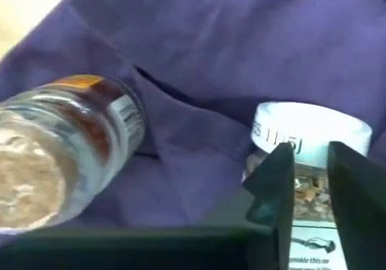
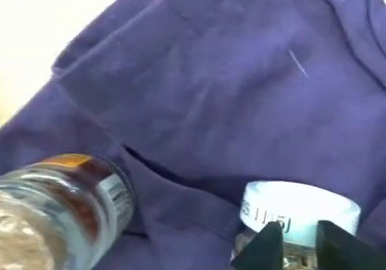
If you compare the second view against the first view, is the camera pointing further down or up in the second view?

up

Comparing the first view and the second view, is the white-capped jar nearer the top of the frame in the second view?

no

